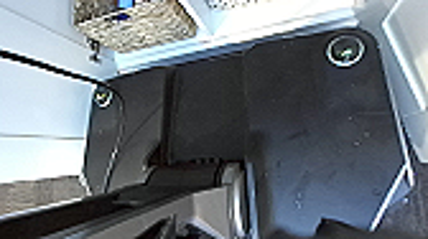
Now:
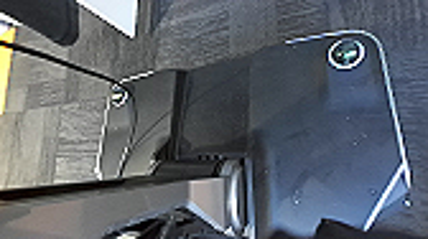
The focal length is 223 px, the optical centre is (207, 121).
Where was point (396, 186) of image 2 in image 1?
[400, 186]
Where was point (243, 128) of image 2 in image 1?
[239, 128]
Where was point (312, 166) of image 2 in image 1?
[314, 167]
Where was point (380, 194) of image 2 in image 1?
[386, 194]
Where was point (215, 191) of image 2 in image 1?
[218, 202]
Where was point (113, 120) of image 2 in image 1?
[96, 123]
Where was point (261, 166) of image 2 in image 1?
[261, 169]
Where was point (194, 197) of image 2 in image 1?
[199, 211]
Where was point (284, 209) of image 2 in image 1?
[285, 212]
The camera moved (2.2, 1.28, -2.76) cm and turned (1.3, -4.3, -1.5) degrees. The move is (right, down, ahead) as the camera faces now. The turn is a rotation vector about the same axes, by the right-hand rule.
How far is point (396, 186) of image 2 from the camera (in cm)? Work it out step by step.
Same point in image 1: (400, 186)
Lens distortion: small
With the camera's turn undone = (400, 186) rotated by (-1.3, 4.3, 1.5) degrees = (431, 202)
Parallax in x = 431 - 396 = 35 px
Pixels from centre = 431 - 207 = 224 px
Depth = (focal length * move right - pixels from centre * move ahead) / parallax = (223 * 2.2 - 224 * (-2.76)) / 35 = (490.6 - (-618.24)) / 35 = 1108.84 / 35 = 31.7 cm
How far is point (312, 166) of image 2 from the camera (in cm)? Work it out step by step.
Same point in image 1: (314, 167)
Lens distortion: small
With the camera's turn undone = (314, 167) rotated by (-1.3, 4.3, 1.5) degrees = (335, 177)
Parallax in x = 335 - 312 = 23 px
Pixels from centre = 335 - 207 = 128 px
Depth = (focal length * move right - pixels from centre * move ahead) / parallax = (223 * 2.2 - 128 * (-2.76)) / 23 = (490.6 - (-353.28)) / 23 = 843.88 / 23 = 36.7 cm
